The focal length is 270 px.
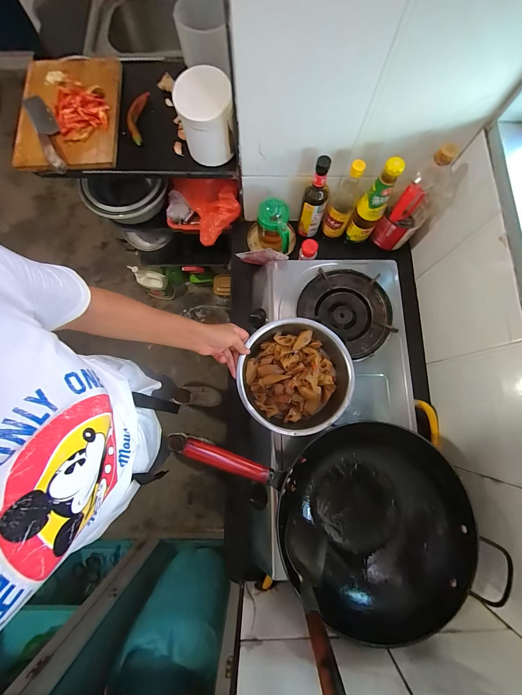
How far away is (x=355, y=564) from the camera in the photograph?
0.518 metres

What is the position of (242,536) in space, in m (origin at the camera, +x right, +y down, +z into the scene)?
(-0.078, 0.797, 1.139)

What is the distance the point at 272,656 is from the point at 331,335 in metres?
0.566

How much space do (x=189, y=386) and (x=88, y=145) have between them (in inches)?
37.63

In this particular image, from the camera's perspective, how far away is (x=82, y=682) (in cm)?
59.3

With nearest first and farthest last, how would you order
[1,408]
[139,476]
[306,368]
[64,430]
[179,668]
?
[1,408], [64,430], [139,476], [306,368], [179,668]

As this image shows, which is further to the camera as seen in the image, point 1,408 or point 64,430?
point 64,430

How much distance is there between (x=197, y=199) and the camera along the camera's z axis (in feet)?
2.625

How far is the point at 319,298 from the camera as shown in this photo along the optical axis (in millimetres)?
675

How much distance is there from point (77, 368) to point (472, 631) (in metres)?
0.770

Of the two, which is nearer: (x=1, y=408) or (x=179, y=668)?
(x=1, y=408)

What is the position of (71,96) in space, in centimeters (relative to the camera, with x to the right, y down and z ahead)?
(-45.5, -60.4, 64.8)

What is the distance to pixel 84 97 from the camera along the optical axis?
65.3 centimetres

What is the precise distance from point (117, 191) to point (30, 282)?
0.817 m

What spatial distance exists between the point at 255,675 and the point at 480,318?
84.1 cm

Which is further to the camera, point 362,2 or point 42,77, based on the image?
point 42,77

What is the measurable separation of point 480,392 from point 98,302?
0.912 m

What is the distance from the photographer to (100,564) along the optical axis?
109.4cm

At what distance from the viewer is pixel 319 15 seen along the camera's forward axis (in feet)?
1.695

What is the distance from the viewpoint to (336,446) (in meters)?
0.555

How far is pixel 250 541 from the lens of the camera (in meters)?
1.095

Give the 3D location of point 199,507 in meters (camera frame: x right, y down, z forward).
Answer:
(-0.279, 0.723, 1.221)

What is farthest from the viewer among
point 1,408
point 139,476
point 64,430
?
point 139,476
